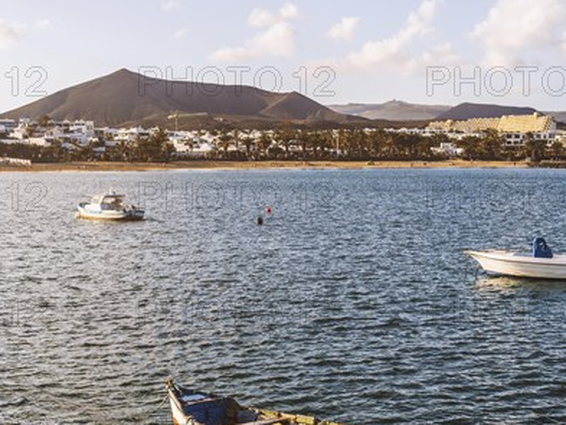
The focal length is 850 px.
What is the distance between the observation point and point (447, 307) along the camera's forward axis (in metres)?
50.6

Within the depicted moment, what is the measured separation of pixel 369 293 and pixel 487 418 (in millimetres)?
24626

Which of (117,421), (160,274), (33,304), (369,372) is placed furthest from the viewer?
(160,274)

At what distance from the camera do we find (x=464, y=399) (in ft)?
107

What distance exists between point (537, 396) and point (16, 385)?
69.4 feet

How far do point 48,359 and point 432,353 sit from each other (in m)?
17.8

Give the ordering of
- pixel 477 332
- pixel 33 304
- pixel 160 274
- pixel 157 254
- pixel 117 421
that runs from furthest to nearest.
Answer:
pixel 157 254 → pixel 160 274 → pixel 33 304 → pixel 477 332 → pixel 117 421

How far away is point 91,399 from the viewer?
1294 inches

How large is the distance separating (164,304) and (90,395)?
18167 mm

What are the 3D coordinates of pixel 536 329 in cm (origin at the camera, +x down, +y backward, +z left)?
(622, -4496, -1350)

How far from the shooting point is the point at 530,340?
4226 centimetres

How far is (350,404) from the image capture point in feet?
106

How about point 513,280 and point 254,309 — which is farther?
point 513,280

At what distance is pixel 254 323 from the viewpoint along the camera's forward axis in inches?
1808

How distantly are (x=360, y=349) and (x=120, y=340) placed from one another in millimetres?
12021

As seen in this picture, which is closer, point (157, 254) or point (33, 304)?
point (33, 304)

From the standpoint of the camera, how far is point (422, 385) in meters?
34.5

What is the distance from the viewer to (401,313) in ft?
159

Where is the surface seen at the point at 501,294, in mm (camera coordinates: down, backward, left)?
(5360, -55088, -14271)

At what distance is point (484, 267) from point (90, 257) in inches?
1357

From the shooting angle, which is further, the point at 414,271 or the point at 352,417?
the point at 414,271

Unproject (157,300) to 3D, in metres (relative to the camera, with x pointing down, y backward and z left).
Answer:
(5.52, -52.96, 7.87)

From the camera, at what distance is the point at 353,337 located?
4263 cm
